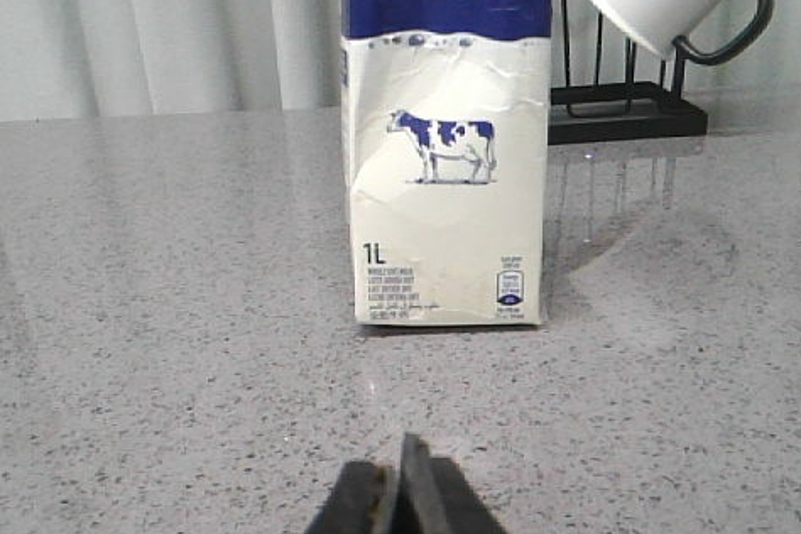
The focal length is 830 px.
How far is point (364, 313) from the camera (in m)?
0.326
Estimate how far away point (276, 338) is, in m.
0.337
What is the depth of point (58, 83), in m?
0.744
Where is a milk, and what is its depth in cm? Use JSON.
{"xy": [446, 34], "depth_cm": 28.1}
